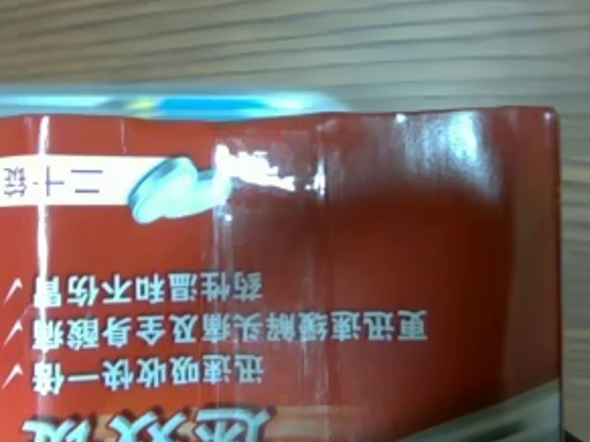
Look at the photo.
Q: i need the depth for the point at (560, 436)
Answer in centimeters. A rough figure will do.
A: 8 centimeters.
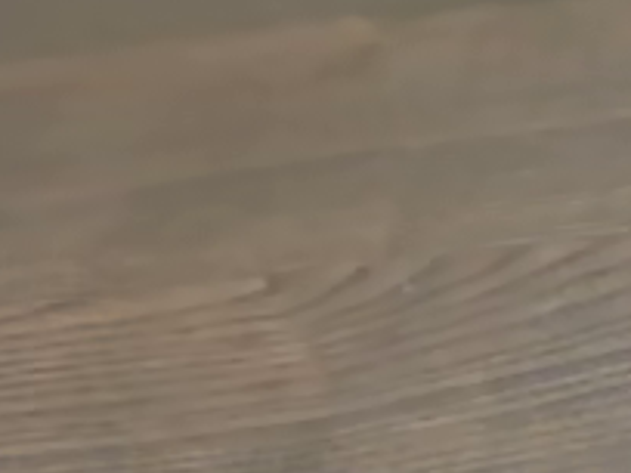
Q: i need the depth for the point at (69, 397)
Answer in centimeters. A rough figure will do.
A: 37 centimeters.
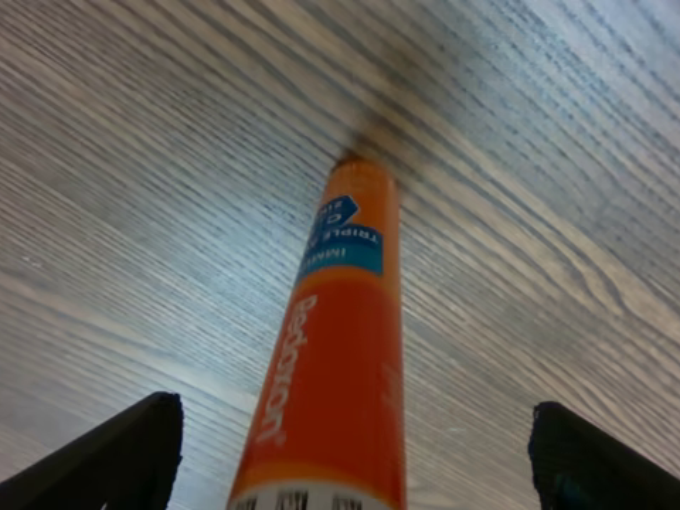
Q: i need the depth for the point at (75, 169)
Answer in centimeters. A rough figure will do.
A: 18 centimeters.
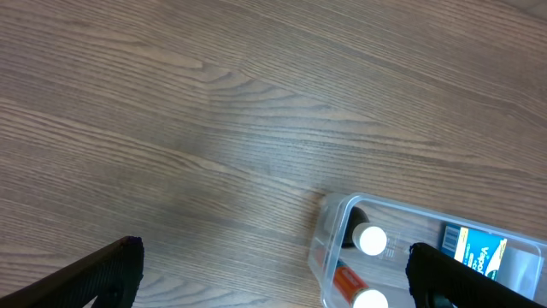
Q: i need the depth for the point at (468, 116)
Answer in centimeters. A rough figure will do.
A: 44 centimeters.
